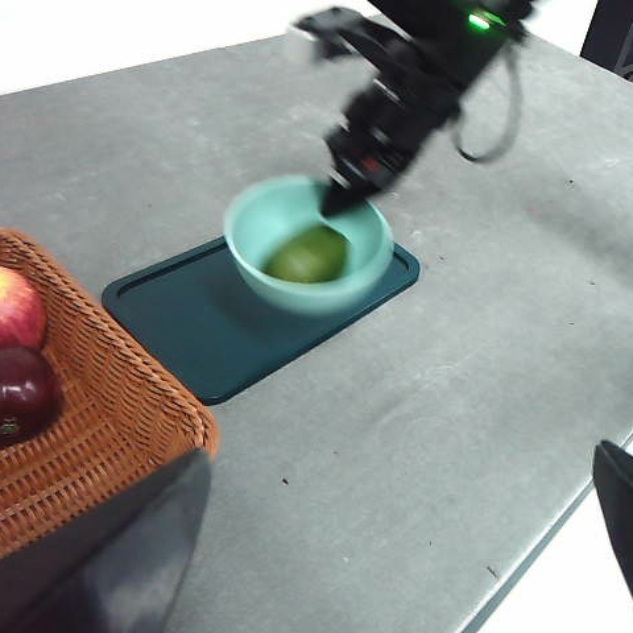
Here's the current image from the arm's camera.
I need to line up with the basket at (91, 447). How far sideways?
21.9 cm left

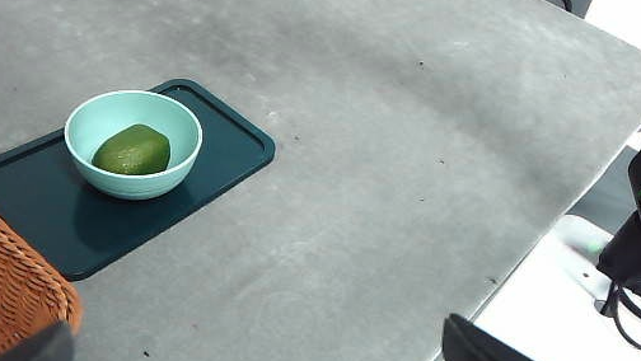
I need to line up with the bowl at (134, 184). How far sideways?
10.9 cm left

